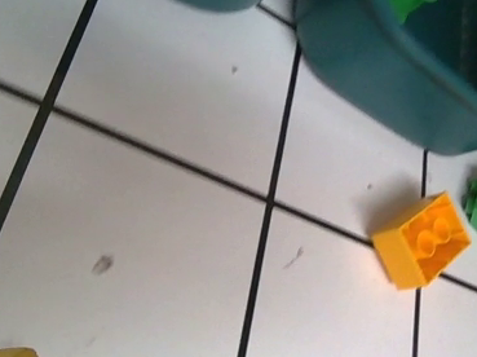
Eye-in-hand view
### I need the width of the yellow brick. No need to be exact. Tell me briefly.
About 3 cm across.

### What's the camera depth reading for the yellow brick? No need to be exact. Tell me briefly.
Looks like 25 cm.

